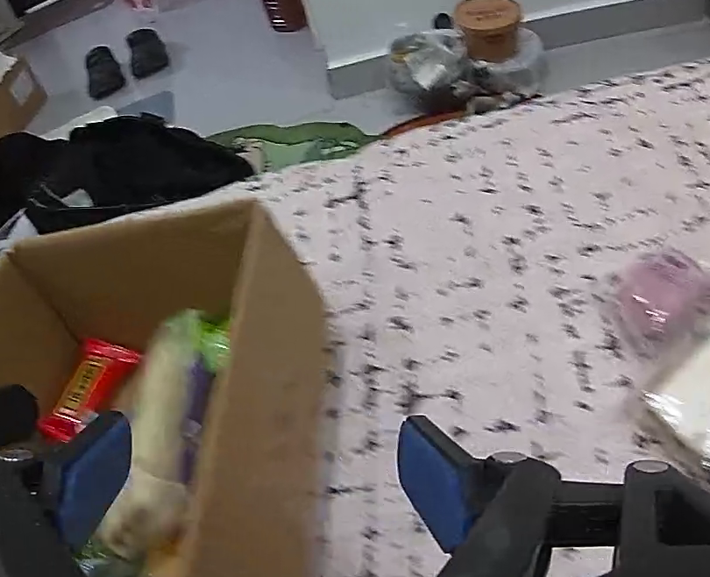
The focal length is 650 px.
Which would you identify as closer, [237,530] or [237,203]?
[237,530]

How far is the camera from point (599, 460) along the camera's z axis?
0.259 meters

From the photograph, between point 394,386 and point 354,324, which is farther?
point 354,324

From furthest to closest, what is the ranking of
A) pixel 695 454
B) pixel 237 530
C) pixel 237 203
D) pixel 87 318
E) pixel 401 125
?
1. pixel 401 125
2. pixel 87 318
3. pixel 237 203
4. pixel 695 454
5. pixel 237 530

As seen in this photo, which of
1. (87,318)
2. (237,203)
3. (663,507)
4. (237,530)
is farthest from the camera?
(87,318)

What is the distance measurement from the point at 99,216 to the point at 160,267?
726 millimetres

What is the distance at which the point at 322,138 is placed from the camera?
1306 mm

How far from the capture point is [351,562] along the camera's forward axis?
258 millimetres

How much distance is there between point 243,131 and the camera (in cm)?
140.2

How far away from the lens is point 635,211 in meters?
0.337

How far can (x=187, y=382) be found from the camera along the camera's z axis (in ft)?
0.984

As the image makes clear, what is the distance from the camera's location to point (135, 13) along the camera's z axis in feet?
7.223

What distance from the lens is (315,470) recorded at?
0.274 metres

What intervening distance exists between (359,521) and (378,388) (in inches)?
2.72

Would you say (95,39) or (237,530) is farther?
(95,39)

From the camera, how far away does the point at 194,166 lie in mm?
1119

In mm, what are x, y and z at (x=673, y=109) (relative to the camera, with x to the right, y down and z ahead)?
(210, -112, 379)

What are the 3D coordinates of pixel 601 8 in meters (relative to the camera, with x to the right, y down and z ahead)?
(0.555, -0.596, 1.269)

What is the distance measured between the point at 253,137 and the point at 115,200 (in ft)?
1.469

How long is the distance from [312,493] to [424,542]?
0.052 meters

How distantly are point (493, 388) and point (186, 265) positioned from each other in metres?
0.158

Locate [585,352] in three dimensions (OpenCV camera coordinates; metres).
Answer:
(0.109, 0.030, 0.294)

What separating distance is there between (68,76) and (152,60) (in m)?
0.435
